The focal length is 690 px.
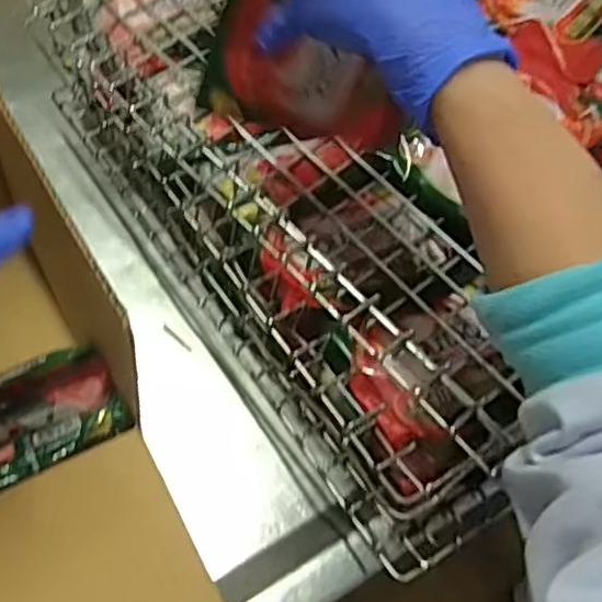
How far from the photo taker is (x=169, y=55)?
0.560 m

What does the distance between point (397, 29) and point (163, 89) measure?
0.268 metres

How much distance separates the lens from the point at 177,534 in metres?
0.390

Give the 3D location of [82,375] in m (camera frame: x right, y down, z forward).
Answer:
(-0.143, 0.048, 0.439)

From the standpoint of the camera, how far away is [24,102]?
0.680 metres

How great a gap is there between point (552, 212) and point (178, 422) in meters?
0.567

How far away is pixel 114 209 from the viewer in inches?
24.62

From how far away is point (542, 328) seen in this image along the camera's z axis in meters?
0.310

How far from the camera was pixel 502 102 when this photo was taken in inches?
12.01

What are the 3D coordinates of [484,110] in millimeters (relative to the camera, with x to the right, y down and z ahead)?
(73, -81, 305)

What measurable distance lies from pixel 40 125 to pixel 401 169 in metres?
0.375

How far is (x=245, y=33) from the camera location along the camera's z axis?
0.400 m

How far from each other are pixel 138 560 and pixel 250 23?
0.308 m

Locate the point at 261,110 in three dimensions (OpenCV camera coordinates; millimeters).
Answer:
(-28, -126, 449)

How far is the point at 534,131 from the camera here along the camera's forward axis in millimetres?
306

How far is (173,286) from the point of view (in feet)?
1.968
